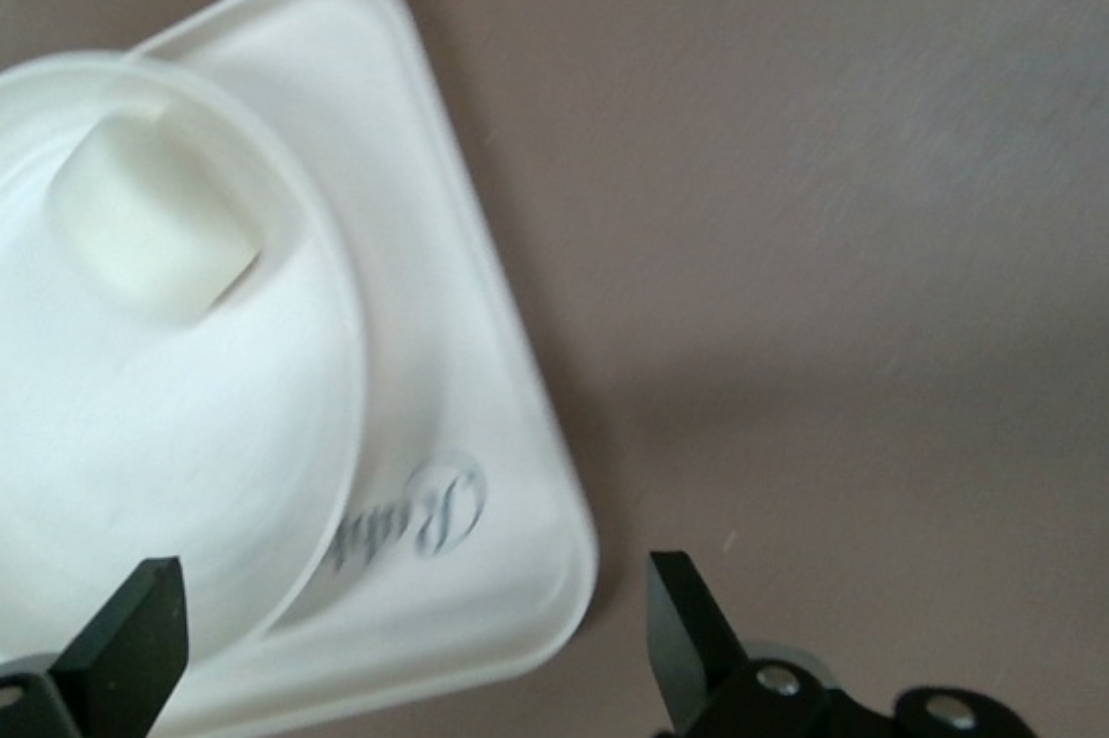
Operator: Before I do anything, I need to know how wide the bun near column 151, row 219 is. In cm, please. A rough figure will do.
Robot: roughly 6 cm
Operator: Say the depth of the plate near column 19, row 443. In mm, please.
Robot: roughly 276 mm
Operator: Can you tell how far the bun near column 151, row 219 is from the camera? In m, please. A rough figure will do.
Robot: roughly 0.23 m
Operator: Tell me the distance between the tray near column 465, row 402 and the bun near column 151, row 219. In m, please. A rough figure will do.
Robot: roughly 0.11 m
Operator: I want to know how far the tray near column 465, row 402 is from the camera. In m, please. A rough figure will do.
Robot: roughly 0.23 m
